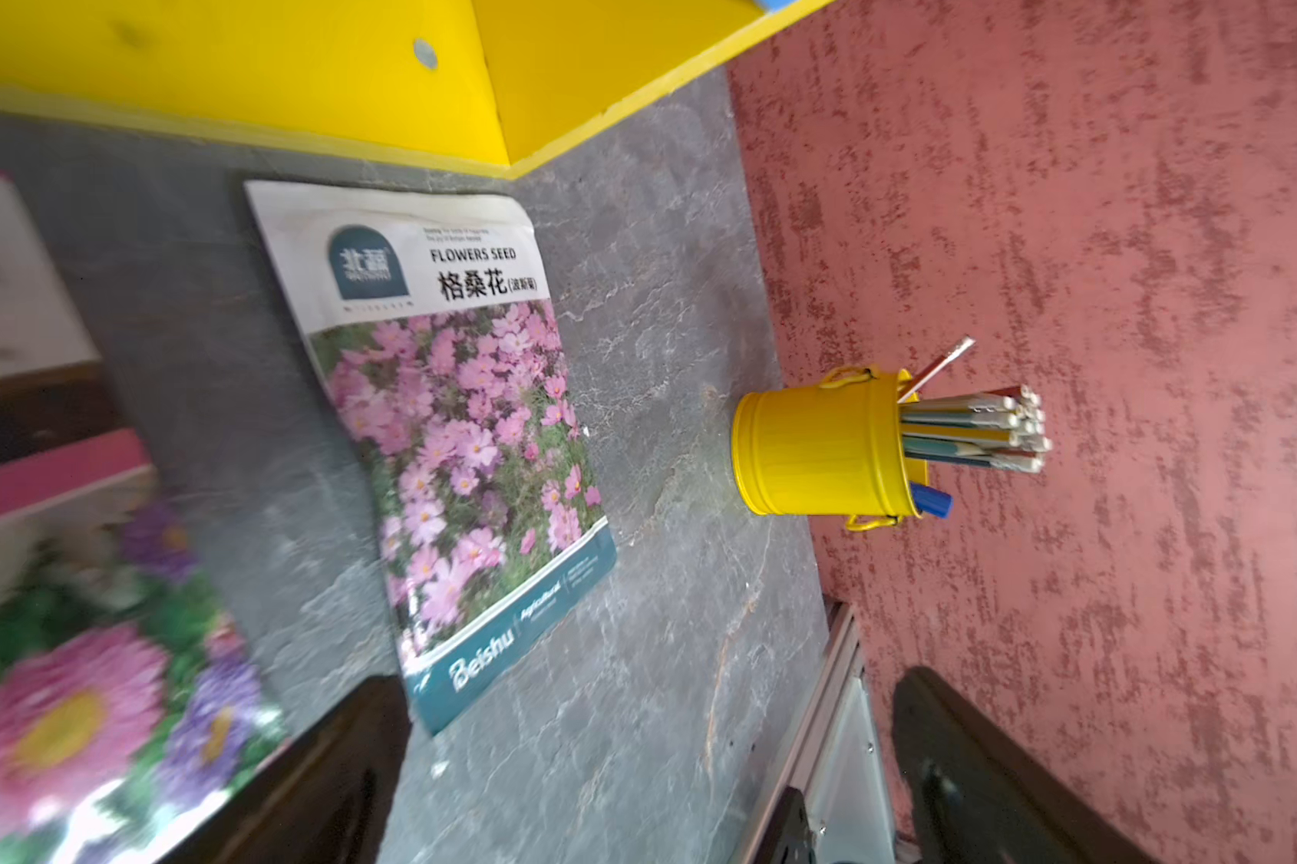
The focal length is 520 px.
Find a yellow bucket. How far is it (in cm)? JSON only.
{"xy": [814, 440], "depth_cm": 34.9}
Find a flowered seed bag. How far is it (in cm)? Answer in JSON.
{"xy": [415, 277], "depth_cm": 18.7}
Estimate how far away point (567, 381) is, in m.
0.254
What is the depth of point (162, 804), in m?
0.124
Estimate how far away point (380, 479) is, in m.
0.167
